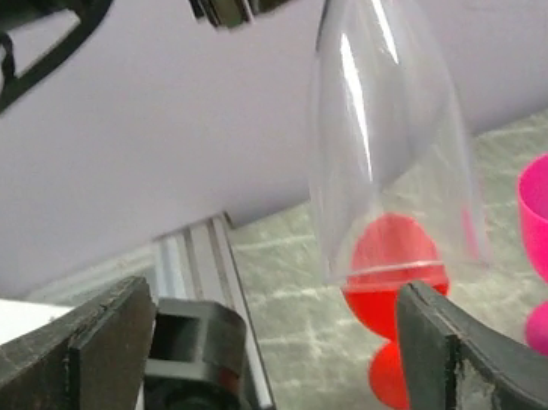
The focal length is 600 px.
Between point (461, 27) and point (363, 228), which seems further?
point (461, 27)

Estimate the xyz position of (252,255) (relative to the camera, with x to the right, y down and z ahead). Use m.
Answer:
(-0.023, 0.057, 0.667)

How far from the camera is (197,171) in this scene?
26.94 inches

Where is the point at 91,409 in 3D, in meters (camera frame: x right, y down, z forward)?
(-0.033, 0.037, 0.107)

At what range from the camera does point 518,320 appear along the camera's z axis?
507 millimetres

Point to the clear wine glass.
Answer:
(391,118)

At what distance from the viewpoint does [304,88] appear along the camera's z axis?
65.2cm

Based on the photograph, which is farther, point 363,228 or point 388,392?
point 388,392

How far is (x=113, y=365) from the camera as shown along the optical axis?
12.1cm

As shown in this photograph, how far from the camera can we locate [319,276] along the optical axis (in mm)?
613

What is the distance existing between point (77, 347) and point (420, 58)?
142 millimetres

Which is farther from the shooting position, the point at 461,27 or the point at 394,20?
the point at 461,27

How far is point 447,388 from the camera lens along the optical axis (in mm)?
99

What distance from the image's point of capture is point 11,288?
2.357 ft

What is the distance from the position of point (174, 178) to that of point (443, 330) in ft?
1.97

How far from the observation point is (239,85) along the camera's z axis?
0.63 m

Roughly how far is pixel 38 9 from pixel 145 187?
0.45m

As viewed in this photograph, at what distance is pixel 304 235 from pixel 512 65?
32.0 centimetres
